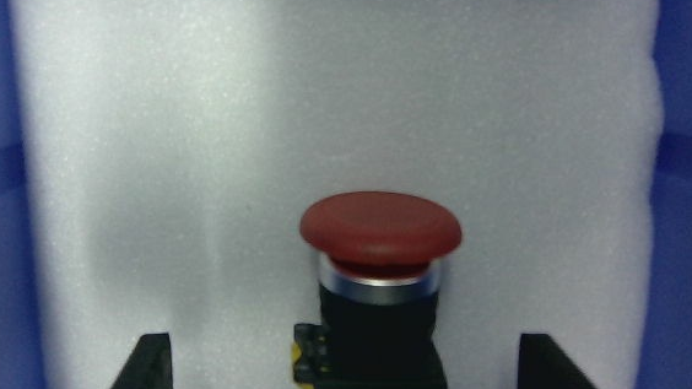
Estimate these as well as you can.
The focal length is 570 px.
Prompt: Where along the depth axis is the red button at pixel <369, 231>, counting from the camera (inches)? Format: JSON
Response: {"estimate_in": 5.8}

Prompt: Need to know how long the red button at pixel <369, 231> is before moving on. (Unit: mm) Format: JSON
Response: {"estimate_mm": 44}

